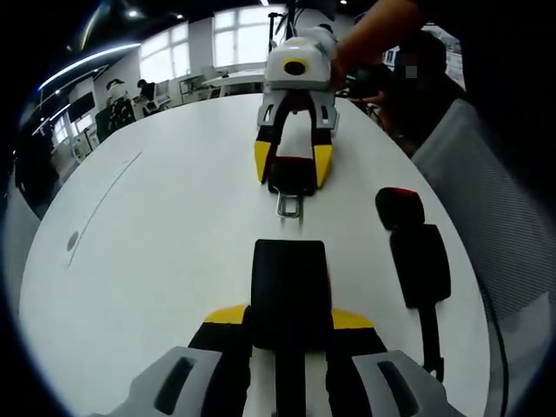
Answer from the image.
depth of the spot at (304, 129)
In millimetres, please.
329 mm
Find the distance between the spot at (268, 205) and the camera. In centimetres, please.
19.7 cm
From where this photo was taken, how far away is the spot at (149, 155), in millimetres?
285 mm
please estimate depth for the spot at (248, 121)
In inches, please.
14.2 in
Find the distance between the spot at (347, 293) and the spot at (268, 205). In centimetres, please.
11.9 cm
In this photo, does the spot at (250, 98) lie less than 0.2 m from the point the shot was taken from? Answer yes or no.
No
